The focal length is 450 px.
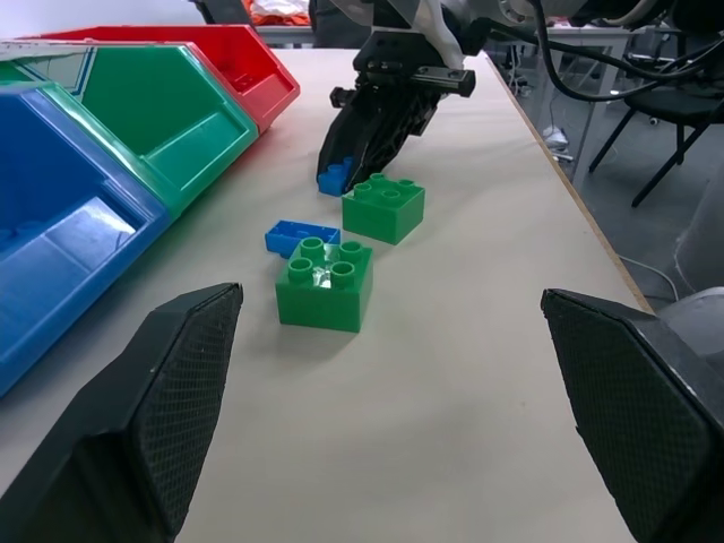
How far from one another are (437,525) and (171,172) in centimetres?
18.5

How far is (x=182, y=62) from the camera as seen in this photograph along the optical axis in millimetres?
274

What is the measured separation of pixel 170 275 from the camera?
0.21 m

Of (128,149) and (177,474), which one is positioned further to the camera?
(128,149)

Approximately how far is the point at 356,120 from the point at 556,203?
13.4cm

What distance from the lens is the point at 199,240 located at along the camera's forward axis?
239mm

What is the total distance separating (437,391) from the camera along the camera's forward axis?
15.1 cm

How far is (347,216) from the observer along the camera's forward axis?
0.24 m

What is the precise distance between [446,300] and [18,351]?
0.495 feet

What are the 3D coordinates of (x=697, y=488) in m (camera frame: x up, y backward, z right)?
(-0.029, -0.058, 0.044)

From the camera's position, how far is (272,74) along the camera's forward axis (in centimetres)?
37.8

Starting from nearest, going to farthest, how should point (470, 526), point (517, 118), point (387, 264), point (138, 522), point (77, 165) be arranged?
point (138, 522)
point (470, 526)
point (77, 165)
point (387, 264)
point (517, 118)

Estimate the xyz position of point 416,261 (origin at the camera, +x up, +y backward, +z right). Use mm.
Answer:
(5, -219, 28)

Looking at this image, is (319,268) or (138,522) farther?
(319,268)

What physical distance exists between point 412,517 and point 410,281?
0.11 m

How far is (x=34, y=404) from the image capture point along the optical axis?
0.482ft

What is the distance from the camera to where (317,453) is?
5.17 inches

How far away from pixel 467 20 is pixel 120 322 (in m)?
0.26

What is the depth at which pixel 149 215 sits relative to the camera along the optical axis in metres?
0.18

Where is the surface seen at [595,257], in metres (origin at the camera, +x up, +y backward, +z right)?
(0.007, -0.220, 0.117)

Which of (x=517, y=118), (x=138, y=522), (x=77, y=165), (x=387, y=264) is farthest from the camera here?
(x=517, y=118)

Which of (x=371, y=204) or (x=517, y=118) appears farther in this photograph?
(x=517, y=118)

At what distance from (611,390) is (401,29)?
258mm
